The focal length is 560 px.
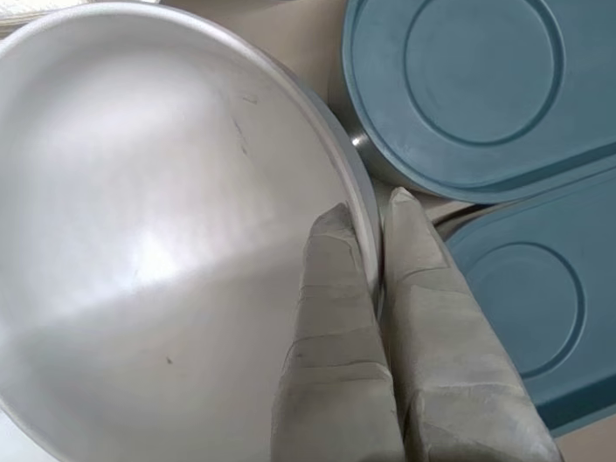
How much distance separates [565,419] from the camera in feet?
0.88

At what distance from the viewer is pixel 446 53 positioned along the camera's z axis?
23.5cm

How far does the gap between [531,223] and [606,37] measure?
0.09 meters

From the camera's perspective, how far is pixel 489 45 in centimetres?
23.7

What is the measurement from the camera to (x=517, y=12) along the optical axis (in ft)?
0.78

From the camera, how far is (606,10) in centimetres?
24.2

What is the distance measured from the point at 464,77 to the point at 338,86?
5.3cm

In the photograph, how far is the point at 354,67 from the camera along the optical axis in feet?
0.73

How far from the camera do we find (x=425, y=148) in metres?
0.23

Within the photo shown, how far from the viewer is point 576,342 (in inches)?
11.08

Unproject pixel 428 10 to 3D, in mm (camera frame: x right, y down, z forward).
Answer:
(50, -90, 232)

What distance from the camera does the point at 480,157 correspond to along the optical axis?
9.33 inches

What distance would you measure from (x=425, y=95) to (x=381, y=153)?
0.03 metres

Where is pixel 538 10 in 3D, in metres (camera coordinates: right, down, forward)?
(0.099, -0.094, 0.239)

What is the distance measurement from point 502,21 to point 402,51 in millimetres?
47

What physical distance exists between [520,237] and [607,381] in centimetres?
8.9

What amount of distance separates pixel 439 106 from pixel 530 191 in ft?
0.17

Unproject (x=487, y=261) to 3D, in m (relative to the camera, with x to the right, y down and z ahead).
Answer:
(0.089, 0.015, 0.274)
